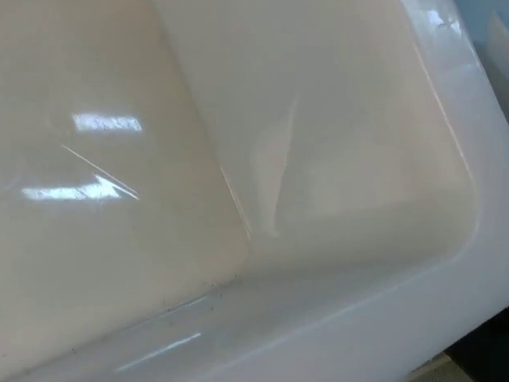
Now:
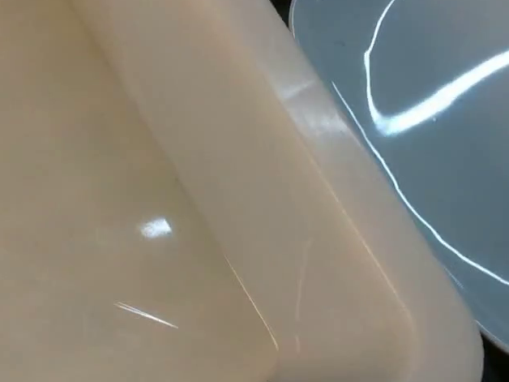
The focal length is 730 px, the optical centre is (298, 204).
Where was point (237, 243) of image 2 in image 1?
[230, 117]
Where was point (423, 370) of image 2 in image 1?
[479, 242]
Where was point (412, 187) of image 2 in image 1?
hidden
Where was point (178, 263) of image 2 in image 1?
[154, 132]
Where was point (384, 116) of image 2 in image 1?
hidden
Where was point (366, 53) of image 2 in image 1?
out of view
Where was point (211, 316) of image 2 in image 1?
[182, 197]
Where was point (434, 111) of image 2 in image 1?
hidden
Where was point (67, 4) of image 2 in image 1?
out of view
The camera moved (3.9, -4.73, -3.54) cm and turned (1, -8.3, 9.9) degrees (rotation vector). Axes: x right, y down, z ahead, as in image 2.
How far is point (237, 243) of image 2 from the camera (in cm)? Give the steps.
Same point in image 1: (230, 117)
Lens distortion: small
With the camera's turn undone = (230, 117) rotated by (-1, 8.3, -9.9) degrees = (323, 134)
Parallax in y = 134 - 243 = -109 px
Pixels from centre = 134 - 204 = -70 px
Depth = (focal length * move down - pixels from centre * move ahead) / parallax = (730 * (-4.73) - (-70) * (-3.54)) / (-109) = (-3452.9 - 247.8) / (-109) = -3700.7 / (-109) = 34.0 cm
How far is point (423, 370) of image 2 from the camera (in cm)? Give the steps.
Same point in image 1: (479, 242)
Lens distortion: small
With the camera's turn undone = (479, 242) rotated by (-1, 8.3, -9.9) degrees = (601, 214)
Parallax in x = 601 - 423 = 178 px
Pixels from centre = 601 - 298 = 303 px
Depth = (focal length * move right - pixels from centre * move ahead) / parallax = (730 * 3.9 - 303 * (-3.54)) / 178 = (2847 - (-1072.62)) / 178 = 3919.62 / 178 = 22.0 cm
